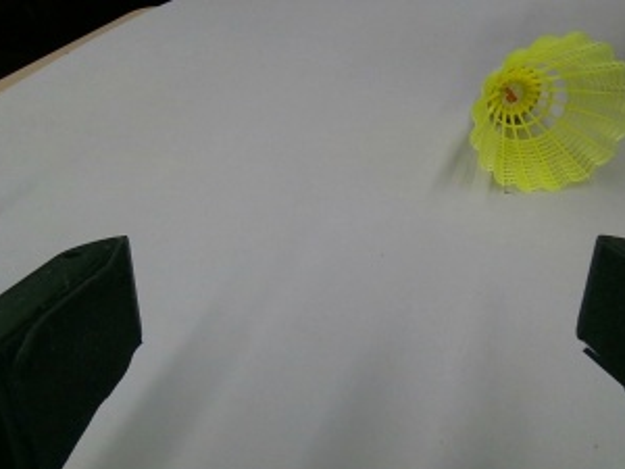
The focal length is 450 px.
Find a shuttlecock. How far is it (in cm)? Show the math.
Position in the image: (553, 113)
Edge pixels: (503, 63), (603, 163)
Size in the image = √((603 − 503)² + (163 − 63)²) = 141 px
Actual size ≈ 6.2 cm
Distance from the camera = focal length × actual size / size in the image = 450 × 6.2 / 141 = 19.8 cm
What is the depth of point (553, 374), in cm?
14.3
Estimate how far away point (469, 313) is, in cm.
16.3
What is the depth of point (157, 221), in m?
0.218
